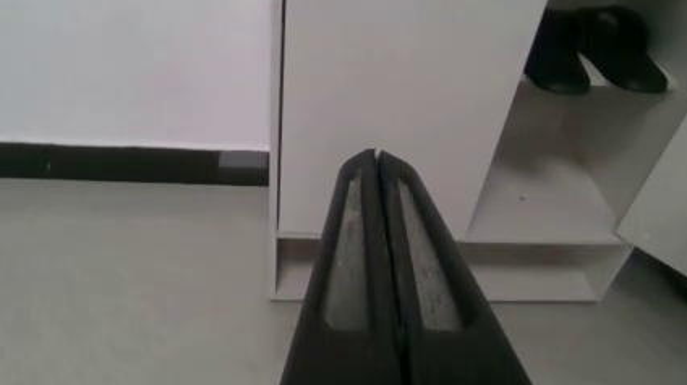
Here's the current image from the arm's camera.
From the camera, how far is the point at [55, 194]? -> Roughly 97.8 centimetres.
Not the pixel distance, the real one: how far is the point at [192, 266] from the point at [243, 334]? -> Roughly 16.0 centimetres.
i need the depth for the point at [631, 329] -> Roughly 90.4 centimetres.
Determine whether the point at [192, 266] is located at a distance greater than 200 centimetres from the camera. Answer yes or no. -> No.
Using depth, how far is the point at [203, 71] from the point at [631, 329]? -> Roughly 84.7 centimetres.
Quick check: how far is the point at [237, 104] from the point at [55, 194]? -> Roughly 38.4 centimetres.
